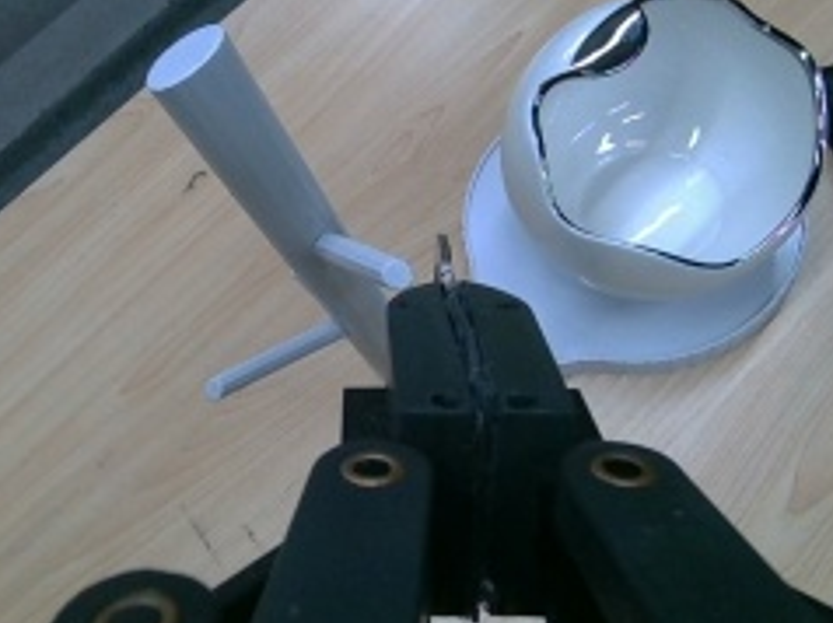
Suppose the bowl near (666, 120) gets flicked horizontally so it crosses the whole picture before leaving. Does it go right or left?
left
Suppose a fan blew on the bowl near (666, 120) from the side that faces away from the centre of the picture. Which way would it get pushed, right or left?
left
